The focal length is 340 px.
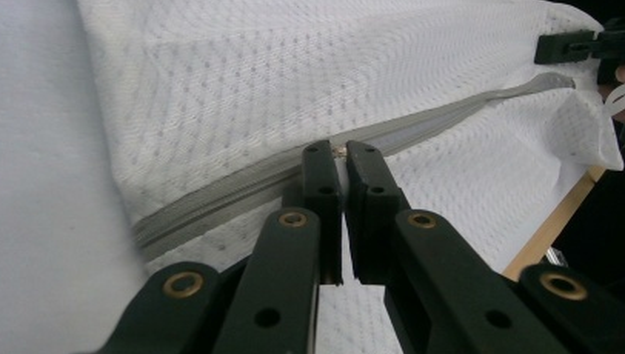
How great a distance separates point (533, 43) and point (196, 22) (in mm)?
256

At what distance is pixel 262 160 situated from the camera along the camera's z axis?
11.3cm

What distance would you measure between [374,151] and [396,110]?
0.242ft

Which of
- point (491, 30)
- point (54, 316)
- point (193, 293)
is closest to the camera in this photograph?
point (193, 293)

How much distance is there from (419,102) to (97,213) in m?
0.158

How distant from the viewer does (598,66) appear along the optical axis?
0.272 m

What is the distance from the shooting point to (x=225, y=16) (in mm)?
139

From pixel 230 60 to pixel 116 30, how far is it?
38mm

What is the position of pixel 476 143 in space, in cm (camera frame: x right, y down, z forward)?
(10.2, -2.1, 20.7)

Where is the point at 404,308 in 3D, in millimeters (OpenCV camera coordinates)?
(20, 29, 73)

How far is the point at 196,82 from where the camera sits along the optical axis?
0.110 m

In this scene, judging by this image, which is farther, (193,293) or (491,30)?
(491,30)

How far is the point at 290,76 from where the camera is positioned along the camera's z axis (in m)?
0.139

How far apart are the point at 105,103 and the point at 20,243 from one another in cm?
4.6

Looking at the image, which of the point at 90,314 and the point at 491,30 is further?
the point at 491,30

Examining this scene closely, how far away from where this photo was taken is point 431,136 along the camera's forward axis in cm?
18.8

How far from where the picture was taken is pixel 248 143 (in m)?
0.113

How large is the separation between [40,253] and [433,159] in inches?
6.73

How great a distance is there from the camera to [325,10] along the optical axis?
167 millimetres

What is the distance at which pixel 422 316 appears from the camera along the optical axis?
6.8 centimetres

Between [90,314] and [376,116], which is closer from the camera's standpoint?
[90,314]

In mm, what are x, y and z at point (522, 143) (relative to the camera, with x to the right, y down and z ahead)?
(154, -24, 242)

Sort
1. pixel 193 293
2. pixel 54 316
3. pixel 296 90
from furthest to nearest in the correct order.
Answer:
1. pixel 296 90
2. pixel 54 316
3. pixel 193 293
